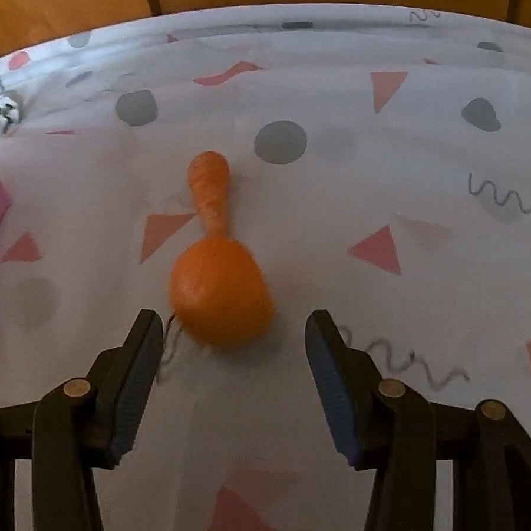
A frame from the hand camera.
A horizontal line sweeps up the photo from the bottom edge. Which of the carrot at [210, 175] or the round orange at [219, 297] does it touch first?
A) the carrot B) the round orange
B) the round orange
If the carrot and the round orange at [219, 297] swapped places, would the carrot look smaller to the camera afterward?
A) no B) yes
A) no
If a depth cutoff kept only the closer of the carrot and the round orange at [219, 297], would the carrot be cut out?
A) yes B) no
A) yes
